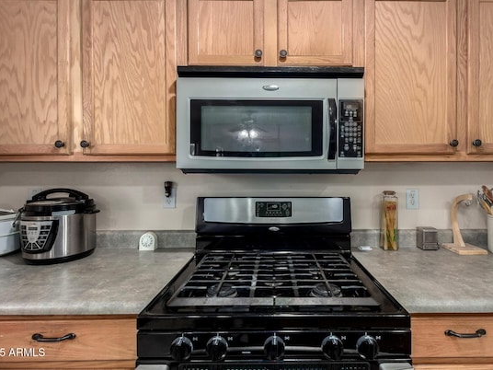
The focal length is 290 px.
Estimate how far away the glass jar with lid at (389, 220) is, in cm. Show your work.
Edges: (388, 190), (388, 250)
Physical span ≈ 33.6 cm
Span in the image = 250 - 190 = 60 px
Distance from the camera = focal length · physical span / span in the image = 290 · 33.6 / 60 = 162.4 cm
